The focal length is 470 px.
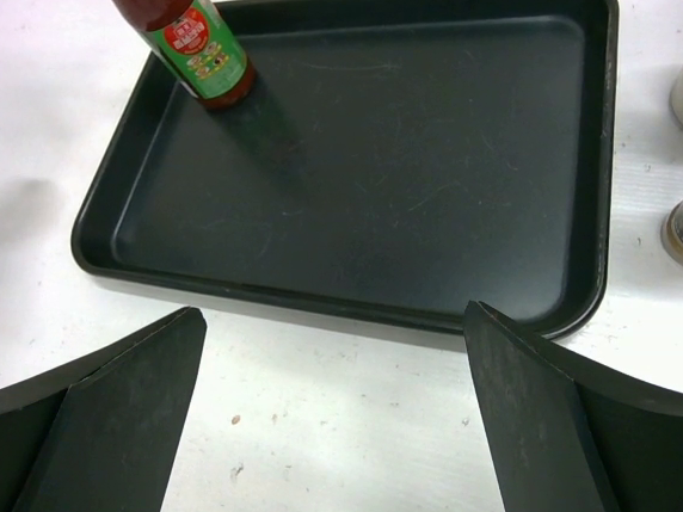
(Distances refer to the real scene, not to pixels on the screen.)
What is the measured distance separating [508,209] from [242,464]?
207 millimetres

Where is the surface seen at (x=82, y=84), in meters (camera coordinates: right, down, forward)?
(-0.242, -0.161, 0.439)

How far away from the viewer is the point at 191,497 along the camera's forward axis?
263 millimetres

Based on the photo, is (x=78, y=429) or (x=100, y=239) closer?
(x=78, y=429)

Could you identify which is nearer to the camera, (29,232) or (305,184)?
(305,184)

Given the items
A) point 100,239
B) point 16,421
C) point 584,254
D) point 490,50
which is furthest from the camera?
point 100,239

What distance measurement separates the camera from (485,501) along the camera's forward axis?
21.9 cm

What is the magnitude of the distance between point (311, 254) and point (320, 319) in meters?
0.042

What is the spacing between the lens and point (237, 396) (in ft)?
0.909

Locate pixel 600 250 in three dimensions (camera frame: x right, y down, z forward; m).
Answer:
(0.124, -0.003, 0.221)

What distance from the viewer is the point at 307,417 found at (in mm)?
260

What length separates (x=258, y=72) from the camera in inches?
14.67

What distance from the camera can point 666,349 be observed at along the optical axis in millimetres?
219

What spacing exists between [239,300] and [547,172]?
0.194 m

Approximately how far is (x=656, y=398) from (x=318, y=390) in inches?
8.21

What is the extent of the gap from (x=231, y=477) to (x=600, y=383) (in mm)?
232

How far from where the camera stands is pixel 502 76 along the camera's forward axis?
30.2 cm

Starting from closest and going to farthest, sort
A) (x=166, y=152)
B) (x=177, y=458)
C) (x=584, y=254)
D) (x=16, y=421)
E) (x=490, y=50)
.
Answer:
(x=16, y=421), (x=584, y=254), (x=177, y=458), (x=490, y=50), (x=166, y=152)

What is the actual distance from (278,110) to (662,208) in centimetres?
25.5

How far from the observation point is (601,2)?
27.7cm

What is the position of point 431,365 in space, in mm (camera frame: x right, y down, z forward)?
(48, 58, 250)

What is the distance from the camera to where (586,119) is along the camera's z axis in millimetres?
270

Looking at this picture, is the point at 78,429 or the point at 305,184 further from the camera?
the point at 305,184
